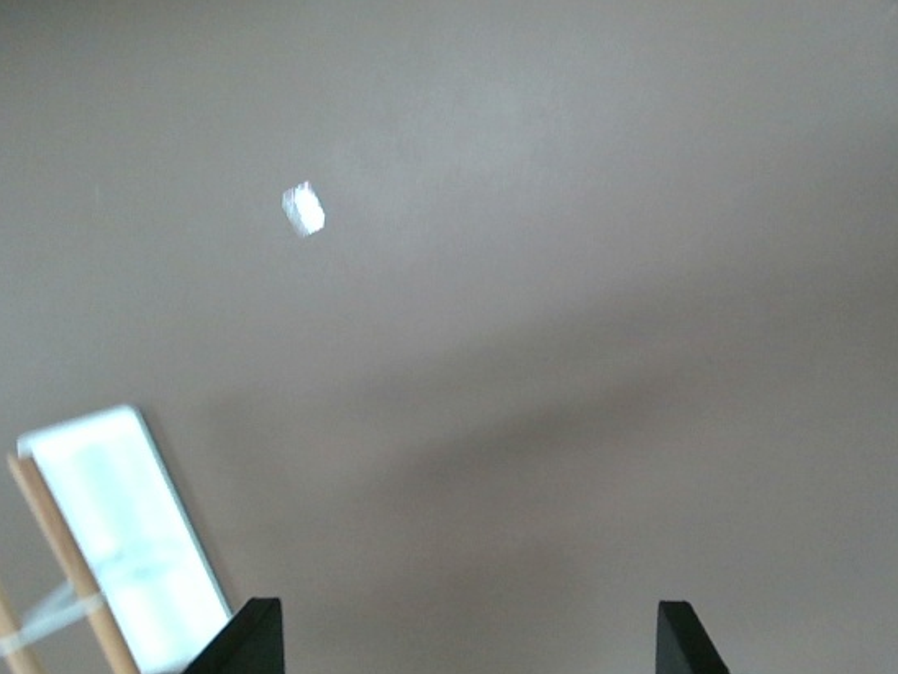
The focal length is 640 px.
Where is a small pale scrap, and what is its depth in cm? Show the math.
Position in the image: (302, 205)
Opposite edges: (293, 189), (314, 231)
Span in the image = sqrt((314 - 293)^2 + (231 - 189)^2) = 47 px
Actual span: about 3.7 cm
Distance = focal length * actual span / span in the image = 640 * 3.7 / 47 = 50.4 cm
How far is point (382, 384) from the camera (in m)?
0.54
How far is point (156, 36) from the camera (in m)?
0.48
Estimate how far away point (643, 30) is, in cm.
48.9
